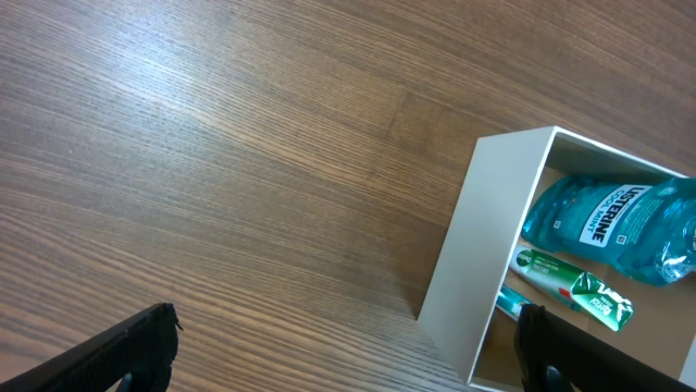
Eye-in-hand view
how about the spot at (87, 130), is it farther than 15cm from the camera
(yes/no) yes
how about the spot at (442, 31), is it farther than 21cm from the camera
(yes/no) yes
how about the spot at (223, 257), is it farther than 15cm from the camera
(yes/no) yes
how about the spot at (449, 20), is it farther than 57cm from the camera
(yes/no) no
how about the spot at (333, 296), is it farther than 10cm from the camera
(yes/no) yes
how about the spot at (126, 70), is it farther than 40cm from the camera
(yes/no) no
